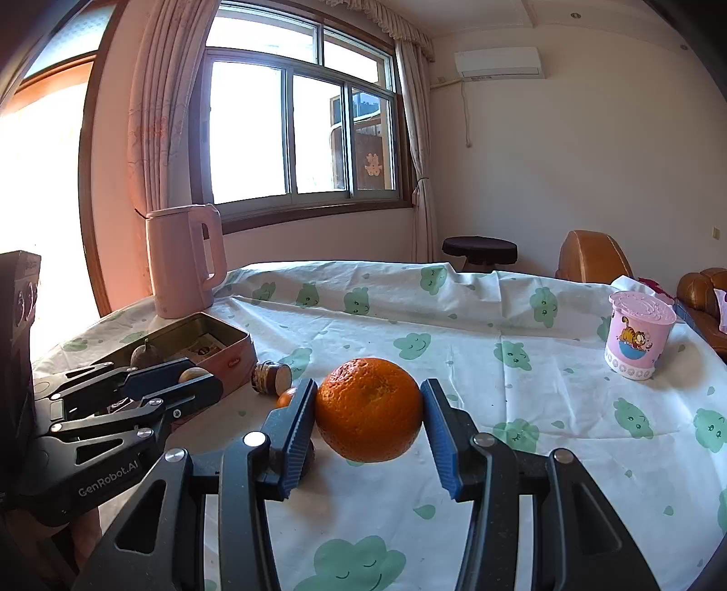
the rough-skinned orange at (x=369, y=401) how wide
(in metres) Roughly is fine.
Answer: 0.04 m.
From where this photo was taken, how far away is the rough-skinned orange at (x=369, y=401), in metres? Roughly is fine.
Answer: 0.10 m.
